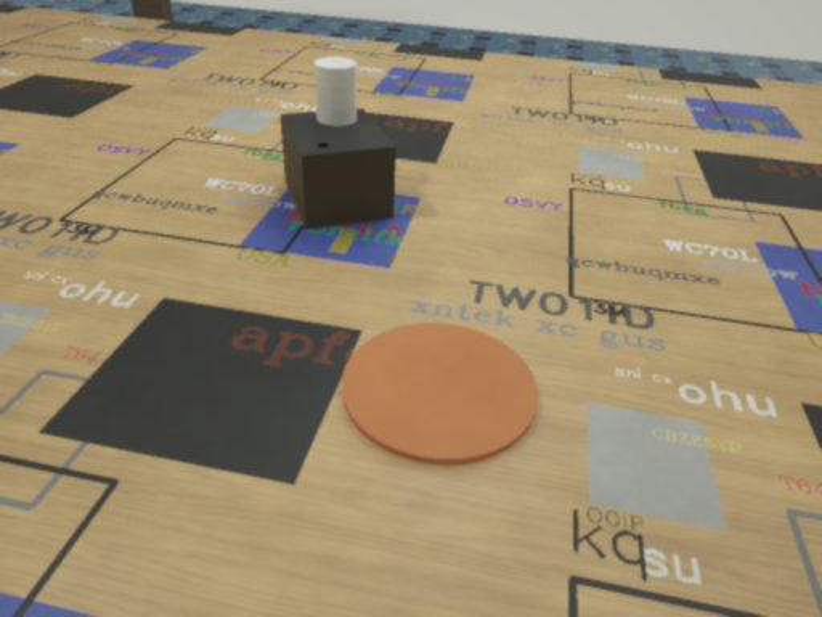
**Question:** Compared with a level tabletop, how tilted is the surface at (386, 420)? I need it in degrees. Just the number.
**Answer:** 0

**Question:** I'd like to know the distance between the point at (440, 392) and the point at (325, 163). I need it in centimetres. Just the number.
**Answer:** 18.9

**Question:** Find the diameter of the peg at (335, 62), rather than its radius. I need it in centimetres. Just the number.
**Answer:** 2.9

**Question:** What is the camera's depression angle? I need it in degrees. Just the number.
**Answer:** 36

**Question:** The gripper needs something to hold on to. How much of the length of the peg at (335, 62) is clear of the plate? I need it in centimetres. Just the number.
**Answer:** 4.0

